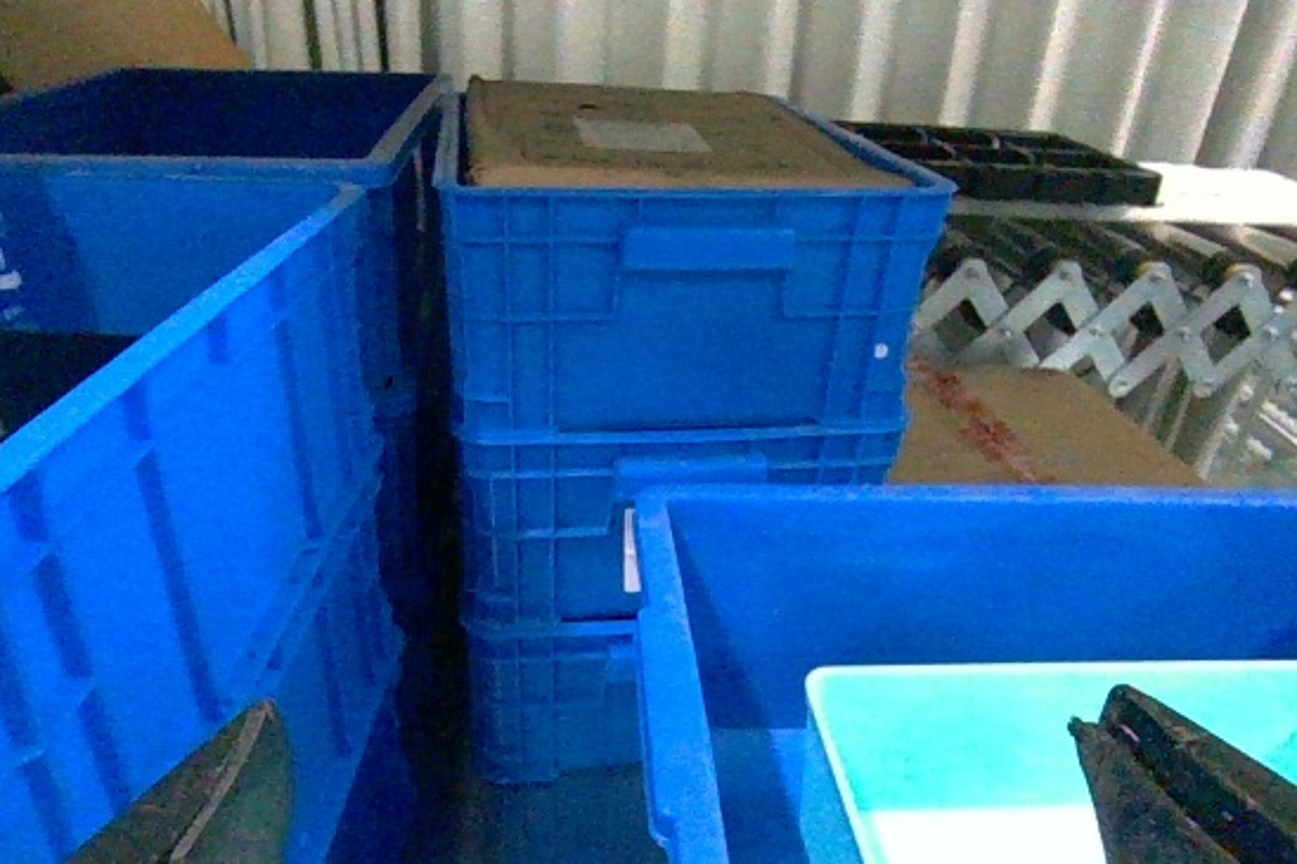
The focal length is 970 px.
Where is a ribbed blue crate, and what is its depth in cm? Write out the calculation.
Position in the image: (611, 308)
Edge pixels: (447, 269), (920, 284)
Size in the image = √((920 - 447)² + (284 - 269)²) = 473 px
Real size ≈ 30.1 cm
Depth = focal length · real size / size in the image = 970 · 30.1 / 473 = 61.7 cm
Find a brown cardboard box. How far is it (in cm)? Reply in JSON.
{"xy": [536, 133], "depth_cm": 69.3}
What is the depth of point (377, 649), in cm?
64.0
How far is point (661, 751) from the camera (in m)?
0.352
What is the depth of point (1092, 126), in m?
1.535
